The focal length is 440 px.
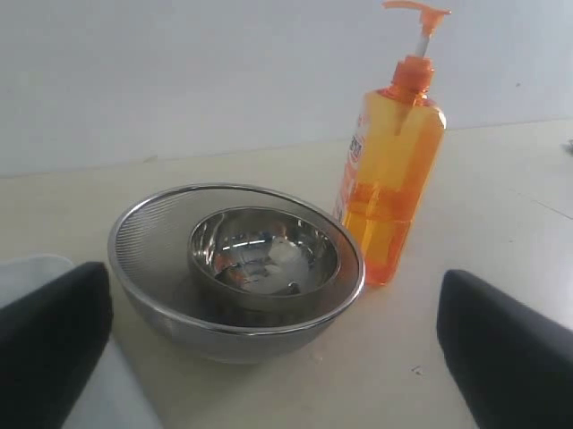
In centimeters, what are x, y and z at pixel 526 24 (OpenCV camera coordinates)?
(57.7, -40.5, 105.8)

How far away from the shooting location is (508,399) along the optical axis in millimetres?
90

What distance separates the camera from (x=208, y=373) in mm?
348

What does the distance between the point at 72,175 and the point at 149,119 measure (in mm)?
127

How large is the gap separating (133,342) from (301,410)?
14.4cm

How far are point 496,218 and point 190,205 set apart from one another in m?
0.491

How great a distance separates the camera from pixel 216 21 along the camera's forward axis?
61.1 centimetres

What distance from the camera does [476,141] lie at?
3.450 ft

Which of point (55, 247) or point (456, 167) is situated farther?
point (456, 167)

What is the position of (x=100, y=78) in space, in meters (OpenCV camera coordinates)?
(-0.232, -0.147, 0.562)

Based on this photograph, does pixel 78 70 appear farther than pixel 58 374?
Yes

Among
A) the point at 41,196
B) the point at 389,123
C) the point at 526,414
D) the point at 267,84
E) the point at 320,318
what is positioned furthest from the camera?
the point at 267,84

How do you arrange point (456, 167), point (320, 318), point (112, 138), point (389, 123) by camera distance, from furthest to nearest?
point (456, 167)
point (112, 138)
point (389, 123)
point (320, 318)

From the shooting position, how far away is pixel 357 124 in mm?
444

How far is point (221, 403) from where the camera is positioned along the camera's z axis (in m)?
0.326

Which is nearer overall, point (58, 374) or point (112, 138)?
point (58, 374)

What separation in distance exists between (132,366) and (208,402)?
6.5 centimetres

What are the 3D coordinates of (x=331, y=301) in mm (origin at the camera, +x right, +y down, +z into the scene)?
(37, 84, 345)

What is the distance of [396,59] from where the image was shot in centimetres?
85.8

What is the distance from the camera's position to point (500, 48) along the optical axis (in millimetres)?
1046

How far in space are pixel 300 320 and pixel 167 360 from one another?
111mm

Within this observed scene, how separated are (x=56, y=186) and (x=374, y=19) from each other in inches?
22.67

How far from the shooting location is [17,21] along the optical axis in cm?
48.4
